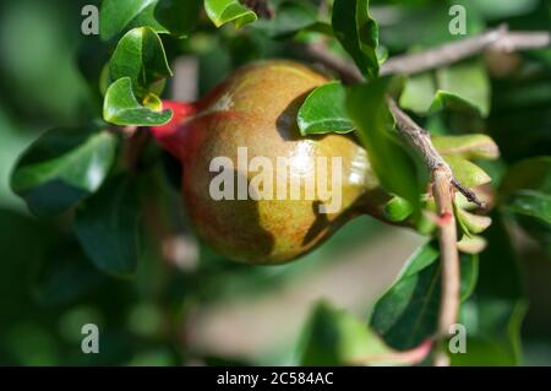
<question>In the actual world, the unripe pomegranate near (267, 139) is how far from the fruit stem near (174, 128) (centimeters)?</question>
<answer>3.0 centimeters</answer>
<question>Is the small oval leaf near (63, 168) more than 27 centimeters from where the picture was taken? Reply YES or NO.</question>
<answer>YES</answer>
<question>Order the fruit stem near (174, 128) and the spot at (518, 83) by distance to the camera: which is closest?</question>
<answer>the fruit stem near (174, 128)</answer>
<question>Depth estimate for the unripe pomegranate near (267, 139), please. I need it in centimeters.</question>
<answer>31.3 centimeters</answer>
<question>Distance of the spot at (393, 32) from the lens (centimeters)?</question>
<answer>41.3 centimeters</answer>
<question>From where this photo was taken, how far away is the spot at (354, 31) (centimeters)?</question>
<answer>32.5 centimeters</answer>
